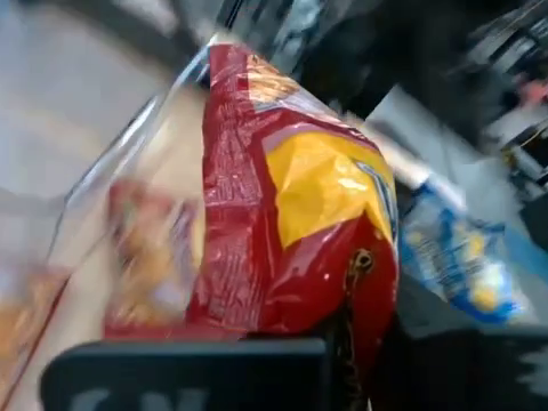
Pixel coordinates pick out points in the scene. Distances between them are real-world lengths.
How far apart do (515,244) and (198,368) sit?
10.615 feet

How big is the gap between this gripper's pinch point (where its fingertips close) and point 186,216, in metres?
0.235

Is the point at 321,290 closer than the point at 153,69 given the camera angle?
Yes

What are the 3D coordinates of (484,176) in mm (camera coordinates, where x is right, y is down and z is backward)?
(1897, -263, -3184)

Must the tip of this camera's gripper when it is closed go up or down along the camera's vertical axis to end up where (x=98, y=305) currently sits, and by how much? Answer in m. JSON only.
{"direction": "down", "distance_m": 0.058}

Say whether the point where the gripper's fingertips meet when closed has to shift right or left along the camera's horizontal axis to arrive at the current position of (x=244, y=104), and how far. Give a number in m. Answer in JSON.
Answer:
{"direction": "left", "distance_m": 0.026}

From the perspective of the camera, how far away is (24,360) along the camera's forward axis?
0.247 m

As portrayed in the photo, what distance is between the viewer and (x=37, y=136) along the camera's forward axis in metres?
0.353

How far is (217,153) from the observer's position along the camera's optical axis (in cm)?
9.8

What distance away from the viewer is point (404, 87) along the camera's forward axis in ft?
0.712

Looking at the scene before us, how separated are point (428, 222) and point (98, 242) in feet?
1.126

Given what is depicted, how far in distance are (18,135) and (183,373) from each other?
38.8 cm

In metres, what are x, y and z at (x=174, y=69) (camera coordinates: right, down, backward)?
(-0.135, -0.186, -0.512)

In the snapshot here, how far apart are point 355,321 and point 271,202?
30 millimetres

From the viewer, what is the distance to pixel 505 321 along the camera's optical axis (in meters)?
0.318

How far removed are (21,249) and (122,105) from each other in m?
0.205

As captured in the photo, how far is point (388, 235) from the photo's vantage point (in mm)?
70

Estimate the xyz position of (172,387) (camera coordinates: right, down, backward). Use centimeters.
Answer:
(-1.0, 1.7, -3.6)

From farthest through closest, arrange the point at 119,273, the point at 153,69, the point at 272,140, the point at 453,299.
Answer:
the point at 153,69 > the point at 453,299 > the point at 119,273 > the point at 272,140

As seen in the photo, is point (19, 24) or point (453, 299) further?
point (19, 24)

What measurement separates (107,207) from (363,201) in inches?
12.43

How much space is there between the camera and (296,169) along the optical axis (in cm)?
8.0

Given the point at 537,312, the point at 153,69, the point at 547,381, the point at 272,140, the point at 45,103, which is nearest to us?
the point at 547,381

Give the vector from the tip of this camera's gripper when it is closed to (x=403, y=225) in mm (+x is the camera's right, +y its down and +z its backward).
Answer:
(139, 6, -331)

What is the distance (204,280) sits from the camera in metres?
0.085

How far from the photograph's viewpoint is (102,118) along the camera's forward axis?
1.323ft

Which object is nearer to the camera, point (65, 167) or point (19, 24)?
point (65, 167)
